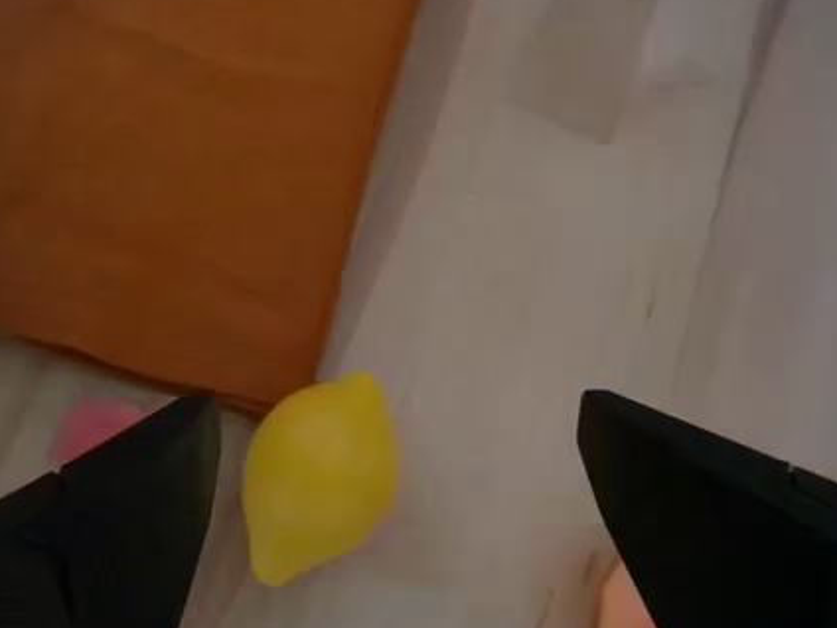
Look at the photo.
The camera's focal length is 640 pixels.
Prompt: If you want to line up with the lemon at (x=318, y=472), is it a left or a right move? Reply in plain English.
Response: The lemon at (x=318, y=472) is positioned to the gripper's left.

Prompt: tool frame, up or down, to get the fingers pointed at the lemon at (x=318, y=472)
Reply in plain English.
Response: In the gripper frame, pointing straight at the lemon at (x=318, y=472) requires the gripper to move down.

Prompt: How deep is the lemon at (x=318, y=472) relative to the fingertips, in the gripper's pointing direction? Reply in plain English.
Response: Projected onto the approach axis, the distance from the fingertips to the lemon at (x=318, y=472) comes to 47 millimeters.

